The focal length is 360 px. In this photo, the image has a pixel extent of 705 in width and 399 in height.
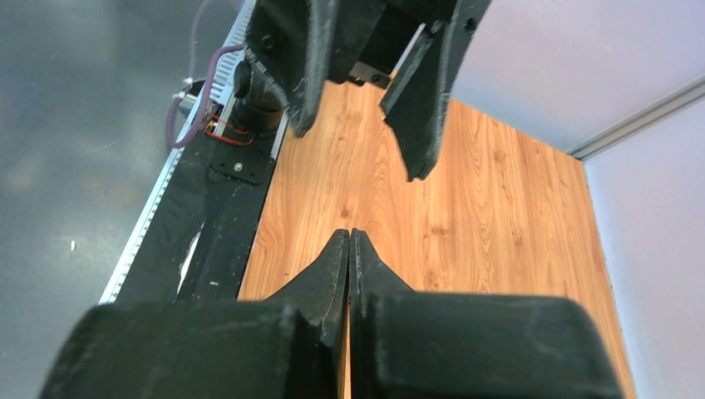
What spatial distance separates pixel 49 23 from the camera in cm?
45.5

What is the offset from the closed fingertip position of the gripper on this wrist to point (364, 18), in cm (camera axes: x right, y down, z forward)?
(1.4, -11.2, 3.7)

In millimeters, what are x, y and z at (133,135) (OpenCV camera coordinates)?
(-268, -77, 441)

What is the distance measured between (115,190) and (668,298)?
899mm

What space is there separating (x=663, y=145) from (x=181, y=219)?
91.3cm

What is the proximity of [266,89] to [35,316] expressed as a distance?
0.32 meters

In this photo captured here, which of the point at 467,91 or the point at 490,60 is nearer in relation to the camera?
the point at 490,60

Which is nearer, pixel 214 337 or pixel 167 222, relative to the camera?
pixel 214 337

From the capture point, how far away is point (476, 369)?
30 mm

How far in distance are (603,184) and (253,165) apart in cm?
79.3

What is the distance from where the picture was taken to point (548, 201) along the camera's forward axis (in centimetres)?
74.7

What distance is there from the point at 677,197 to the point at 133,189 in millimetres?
921

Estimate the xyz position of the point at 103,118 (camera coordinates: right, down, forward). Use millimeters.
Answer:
(-302, -97, 434)

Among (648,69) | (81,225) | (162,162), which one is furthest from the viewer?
(648,69)

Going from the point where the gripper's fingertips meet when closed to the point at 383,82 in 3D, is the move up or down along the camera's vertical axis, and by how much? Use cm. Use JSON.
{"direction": "up", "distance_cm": 8.9}

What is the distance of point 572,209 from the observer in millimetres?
771

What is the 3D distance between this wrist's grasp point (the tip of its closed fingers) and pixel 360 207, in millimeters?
393

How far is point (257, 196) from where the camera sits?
0.48 metres

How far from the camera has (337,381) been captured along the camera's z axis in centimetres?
7.2

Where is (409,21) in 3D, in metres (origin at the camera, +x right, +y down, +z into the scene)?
(0.034, -0.098, 0.197)

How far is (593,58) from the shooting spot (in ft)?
2.24

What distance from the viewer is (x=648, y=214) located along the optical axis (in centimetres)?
71.5

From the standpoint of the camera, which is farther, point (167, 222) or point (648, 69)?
point (648, 69)

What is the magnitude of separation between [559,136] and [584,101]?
0.378ft

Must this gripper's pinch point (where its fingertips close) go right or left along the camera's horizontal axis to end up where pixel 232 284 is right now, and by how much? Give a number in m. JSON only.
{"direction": "left", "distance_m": 0.131}

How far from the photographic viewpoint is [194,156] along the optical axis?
0.46 meters

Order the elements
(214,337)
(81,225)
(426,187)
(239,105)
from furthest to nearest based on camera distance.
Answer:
(426,187) > (239,105) > (81,225) > (214,337)
